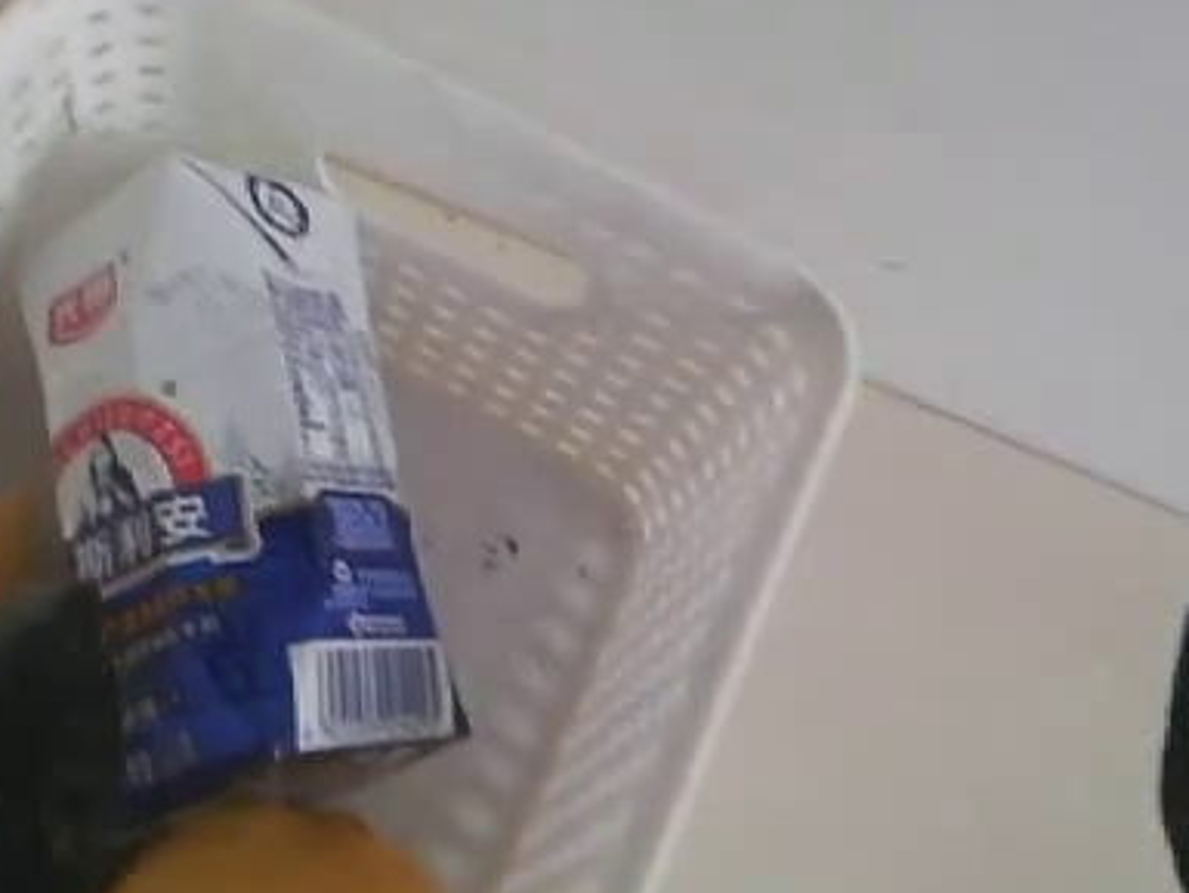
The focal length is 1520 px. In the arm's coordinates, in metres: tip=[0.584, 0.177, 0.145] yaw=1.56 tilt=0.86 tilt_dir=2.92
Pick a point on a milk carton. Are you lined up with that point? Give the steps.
Milk carton: pixel (230, 520)
Going straight down, the gripper lands at: (433, 872)
Offset right in the image ≈ -0.037 m
Offset up in the image ≈ 0.047 m
Image right, in the arm's axes = (cos(yaw), sin(yaw)) = (cos(1.56), sin(1.56)) = (0.011, 1.000)
Image up, in the arm's axes = (-sin(yaw), cos(yaw)) = (-1.000, 0.011)
Move = offset right × image right + offset up × image up = -0.037 × (0.011, 1.000) + 0.047 × (-1.000, 0.011) = (-0.047, -0.036) m
New position = tip + move = (0.584, 0.177) + (-0.047, -0.036) = (0.537, 0.141) m
Length of the move = √((-0.047)² + (-0.036)²) = 0.059 m
Lined up (within 0.02 m)? 0.059 ≥ 0.02, so no
